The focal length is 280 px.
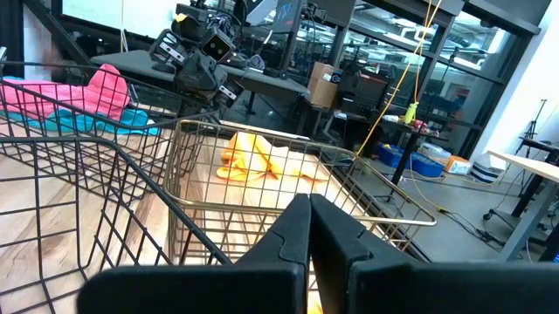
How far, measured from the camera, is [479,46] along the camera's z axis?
3448mm

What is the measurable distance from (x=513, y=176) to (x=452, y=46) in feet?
6.55

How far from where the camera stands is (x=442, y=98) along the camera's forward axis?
3.61 metres

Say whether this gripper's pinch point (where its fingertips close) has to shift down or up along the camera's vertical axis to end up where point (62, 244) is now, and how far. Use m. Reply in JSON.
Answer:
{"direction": "down", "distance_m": 0.074}

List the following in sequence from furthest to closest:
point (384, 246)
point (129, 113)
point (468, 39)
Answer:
point (468, 39) → point (129, 113) → point (384, 246)

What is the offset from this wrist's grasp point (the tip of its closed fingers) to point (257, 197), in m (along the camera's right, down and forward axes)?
(-0.056, 0.052, 0.394)

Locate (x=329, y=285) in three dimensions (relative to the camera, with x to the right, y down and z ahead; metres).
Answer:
(0.012, 0.034, 0.075)

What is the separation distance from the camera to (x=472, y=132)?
147.42 inches

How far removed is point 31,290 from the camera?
0.808ft

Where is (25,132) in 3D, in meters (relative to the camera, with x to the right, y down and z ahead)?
(-0.420, -0.042, 0.457)

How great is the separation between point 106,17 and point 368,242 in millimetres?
4086

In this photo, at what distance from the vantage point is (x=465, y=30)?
3.37 meters

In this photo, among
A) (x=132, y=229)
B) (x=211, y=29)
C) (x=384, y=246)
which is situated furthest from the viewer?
(x=211, y=29)

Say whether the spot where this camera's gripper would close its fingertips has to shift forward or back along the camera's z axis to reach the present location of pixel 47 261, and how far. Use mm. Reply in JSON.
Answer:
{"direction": "forward", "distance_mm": 166}

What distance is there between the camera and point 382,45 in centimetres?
333.3

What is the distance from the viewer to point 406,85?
3.40 meters

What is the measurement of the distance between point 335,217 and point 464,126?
4.29 m

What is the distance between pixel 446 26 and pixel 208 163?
11.754 ft

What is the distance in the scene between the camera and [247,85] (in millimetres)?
1140

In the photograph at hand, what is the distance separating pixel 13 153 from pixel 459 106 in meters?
4.27

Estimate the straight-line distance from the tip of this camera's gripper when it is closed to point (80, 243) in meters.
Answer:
0.31

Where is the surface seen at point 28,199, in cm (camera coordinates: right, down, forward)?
(-31.2, 5.1, 34.2)

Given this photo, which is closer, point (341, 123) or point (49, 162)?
point (49, 162)

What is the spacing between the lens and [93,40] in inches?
127.42

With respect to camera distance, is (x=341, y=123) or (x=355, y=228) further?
(x=341, y=123)

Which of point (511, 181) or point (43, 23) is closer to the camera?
point (43, 23)

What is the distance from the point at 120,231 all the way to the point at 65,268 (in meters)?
0.07
